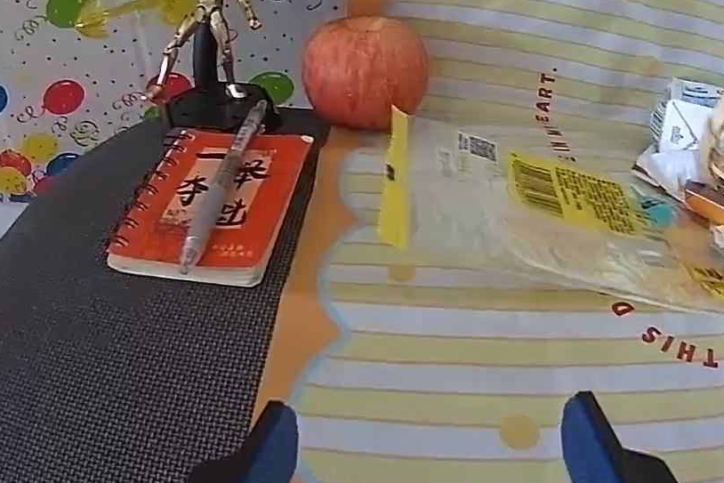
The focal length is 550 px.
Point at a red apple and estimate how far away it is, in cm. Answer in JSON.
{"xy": [365, 71], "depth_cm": 28.9}
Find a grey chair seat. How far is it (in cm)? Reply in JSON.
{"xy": [55, 354], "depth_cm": 19.0}
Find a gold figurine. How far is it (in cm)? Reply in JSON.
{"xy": [211, 12], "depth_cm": 28.6}
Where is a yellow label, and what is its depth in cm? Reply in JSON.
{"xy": [545, 212], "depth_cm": 23.2}
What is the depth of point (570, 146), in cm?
32.3
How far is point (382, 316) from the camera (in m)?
0.226
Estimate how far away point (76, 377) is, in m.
0.185
